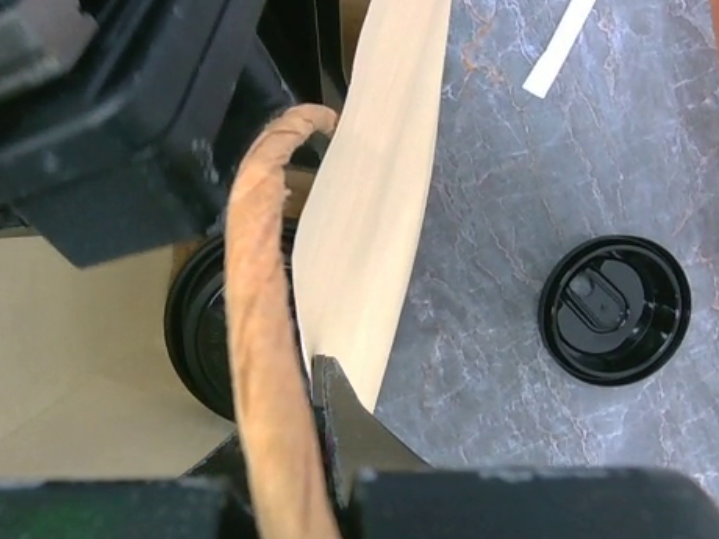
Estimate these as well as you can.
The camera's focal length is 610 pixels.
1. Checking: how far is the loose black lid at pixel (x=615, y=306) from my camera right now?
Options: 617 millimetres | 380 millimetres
380 millimetres
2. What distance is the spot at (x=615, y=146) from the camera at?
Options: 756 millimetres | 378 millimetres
378 millimetres
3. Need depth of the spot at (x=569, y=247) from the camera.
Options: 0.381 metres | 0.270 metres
0.381 metres
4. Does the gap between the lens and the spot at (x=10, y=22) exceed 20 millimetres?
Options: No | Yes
Yes
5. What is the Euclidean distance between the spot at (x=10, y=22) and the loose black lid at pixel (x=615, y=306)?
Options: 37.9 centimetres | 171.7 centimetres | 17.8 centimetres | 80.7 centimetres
37.9 centimetres
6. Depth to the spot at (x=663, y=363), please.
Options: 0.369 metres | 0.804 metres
0.369 metres
